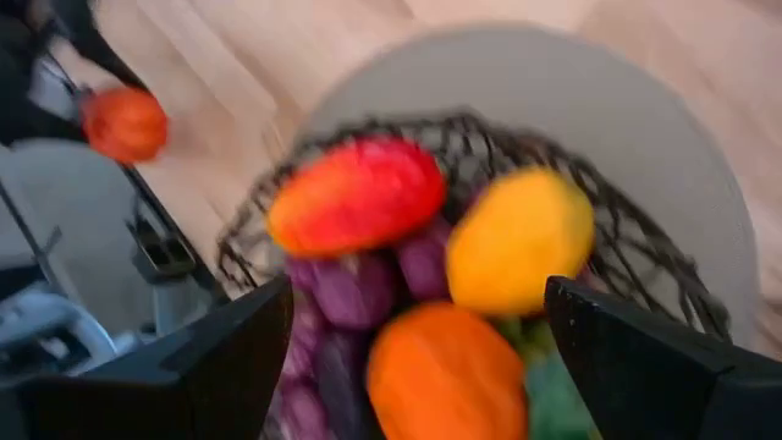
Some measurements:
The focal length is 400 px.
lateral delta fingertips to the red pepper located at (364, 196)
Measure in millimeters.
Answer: Approximately 22 millimetres left.
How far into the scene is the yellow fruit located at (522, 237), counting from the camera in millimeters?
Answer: Depth: 171 millimetres.
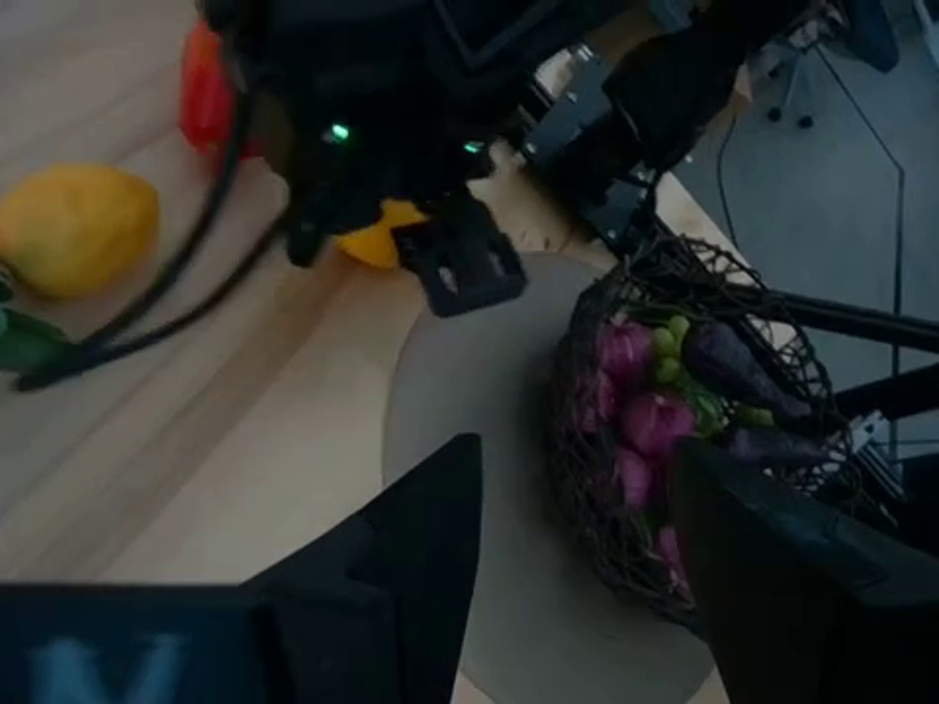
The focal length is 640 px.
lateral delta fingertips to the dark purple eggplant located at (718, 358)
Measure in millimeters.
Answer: Approximately 116 millimetres right.
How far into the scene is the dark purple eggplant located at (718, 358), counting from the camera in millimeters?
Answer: Depth: 416 millimetres.
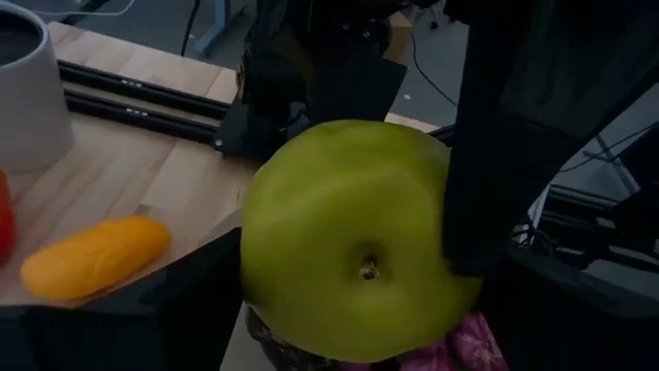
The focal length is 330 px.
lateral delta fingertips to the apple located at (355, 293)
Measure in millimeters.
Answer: Approximately 4 millimetres left.
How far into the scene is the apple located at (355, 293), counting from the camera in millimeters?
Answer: Depth: 85 millimetres.
